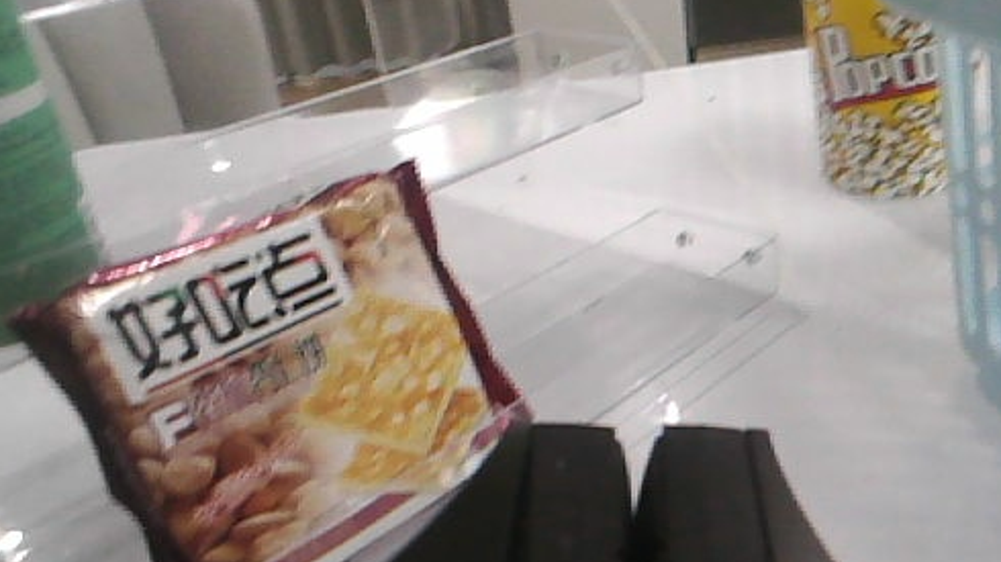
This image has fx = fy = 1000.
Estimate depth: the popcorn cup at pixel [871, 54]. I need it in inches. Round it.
23 in
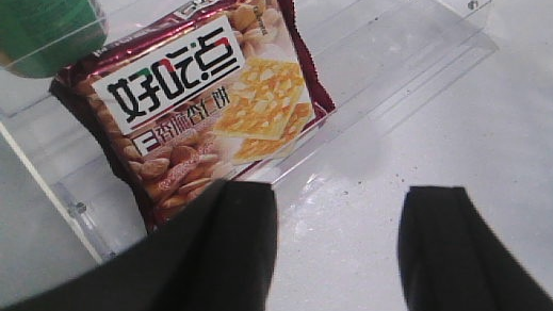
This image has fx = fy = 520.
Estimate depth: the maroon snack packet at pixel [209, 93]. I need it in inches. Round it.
12 in
